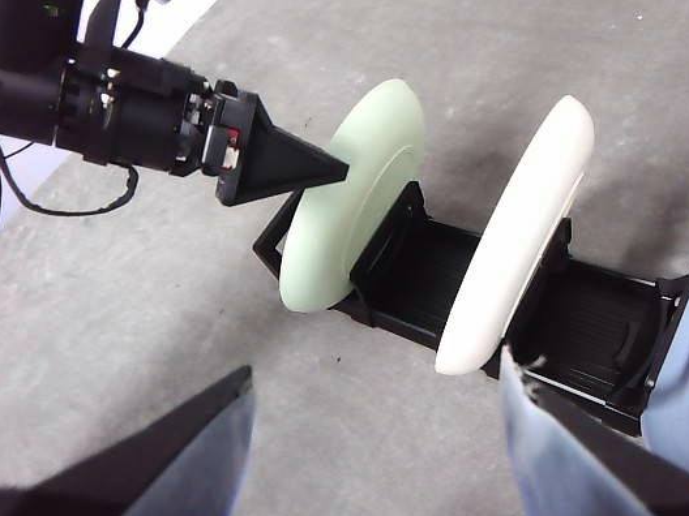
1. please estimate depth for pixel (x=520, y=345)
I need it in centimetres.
43.5
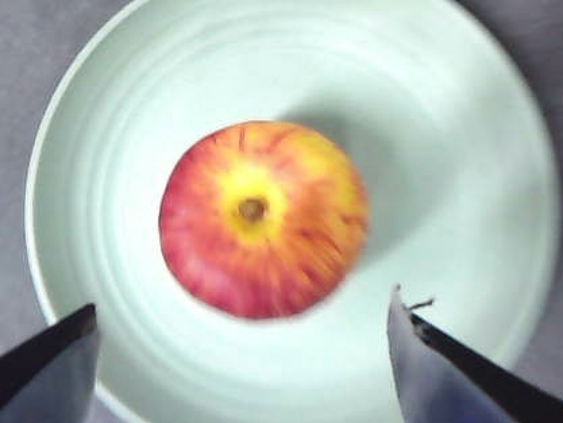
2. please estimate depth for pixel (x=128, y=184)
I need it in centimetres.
25.1
